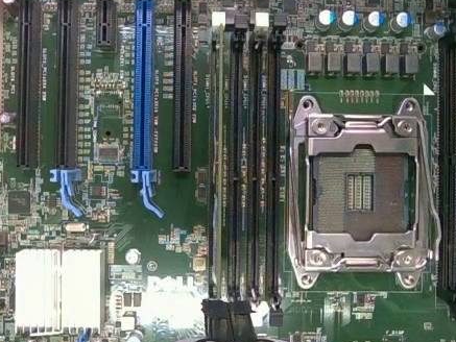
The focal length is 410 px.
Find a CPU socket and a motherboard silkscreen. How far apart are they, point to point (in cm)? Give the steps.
CPU socket: at (362, 216), depth: about 22.2 cm
Motherboard silkscreen: at (128, 190), depth: about 22.3 cm
Offset across the image: about 12.7 cm
Depth offset = 22.3 - 22.2 = 0.1 cm
Distance = sqrt(offset across the image^2 + depth offset^2) = sqrt(12.7^2 + 0.1^2) = 12.7 cm
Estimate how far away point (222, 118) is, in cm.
22.3
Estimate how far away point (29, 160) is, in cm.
21.8
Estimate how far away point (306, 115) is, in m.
0.224
